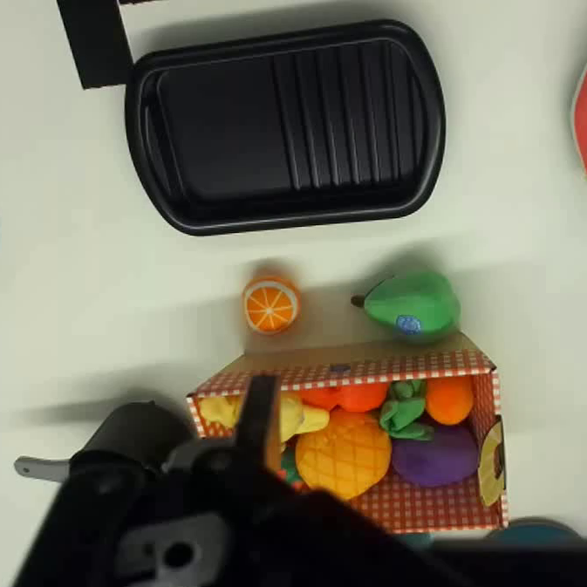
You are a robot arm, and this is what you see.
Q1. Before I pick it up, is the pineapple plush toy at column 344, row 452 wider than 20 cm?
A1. no

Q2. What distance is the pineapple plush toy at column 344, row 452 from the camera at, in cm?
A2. 59.2 cm

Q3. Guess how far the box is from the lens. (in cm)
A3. 62.0 cm

